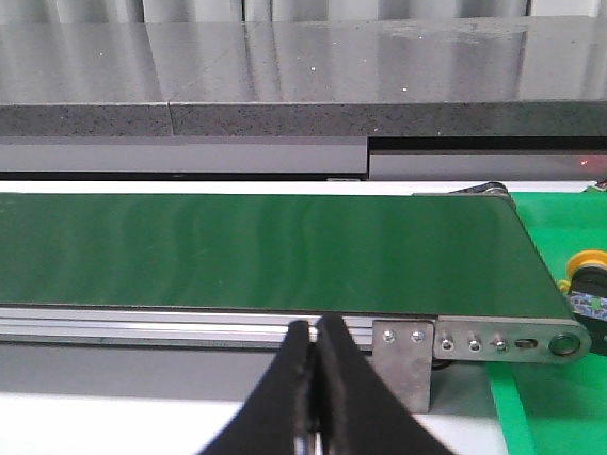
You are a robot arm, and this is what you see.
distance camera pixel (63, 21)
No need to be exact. 1121 millimetres.
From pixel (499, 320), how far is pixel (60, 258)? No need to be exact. 279 millimetres.
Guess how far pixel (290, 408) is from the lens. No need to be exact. 79 millimetres.
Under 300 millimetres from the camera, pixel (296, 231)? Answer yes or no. No.
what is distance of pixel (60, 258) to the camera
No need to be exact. 357 millimetres.
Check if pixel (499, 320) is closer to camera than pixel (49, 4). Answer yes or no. Yes.
